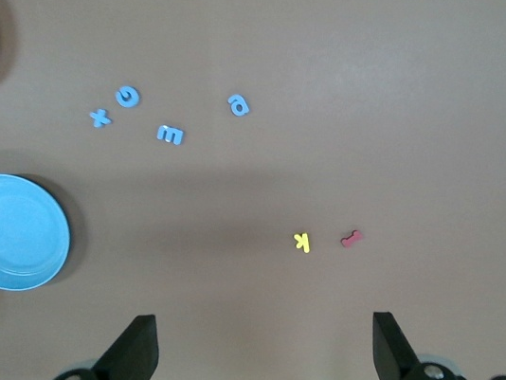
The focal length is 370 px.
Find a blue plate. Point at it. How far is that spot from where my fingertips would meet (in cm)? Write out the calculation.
Where the fingertips would meet: at (265, 319), depth ≈ 16.4 cm
Blue plate: at (27, 234), depth ≈ 61.1 cm
Forward = object depth - fingertip depth = 61.1 - 16.4 = 44.7 cm
Right of the fingertips ≈ -43.1 cm
Down from the fingertips ≈ 2.1 cm
Distance = sqrt(forward^2 + right^2 + down^2) = sqrt(44.7^2 + (-43.1)^2 + 2.1^2) = 62.1 cm
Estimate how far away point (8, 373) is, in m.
0.67
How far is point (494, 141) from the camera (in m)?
0.58
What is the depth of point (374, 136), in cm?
58.1
